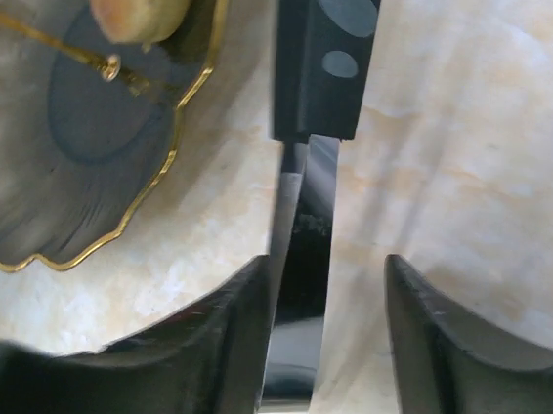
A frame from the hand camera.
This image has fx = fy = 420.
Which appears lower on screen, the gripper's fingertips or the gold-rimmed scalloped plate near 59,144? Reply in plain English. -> The gripper's fingertips are lower in the picture.
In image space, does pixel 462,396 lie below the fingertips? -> Yes.
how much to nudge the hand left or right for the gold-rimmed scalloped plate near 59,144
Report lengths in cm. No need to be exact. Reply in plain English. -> Close to 18 centimetres left.
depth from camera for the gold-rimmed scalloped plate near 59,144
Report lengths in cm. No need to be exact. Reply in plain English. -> Depth: 27 centimetres.
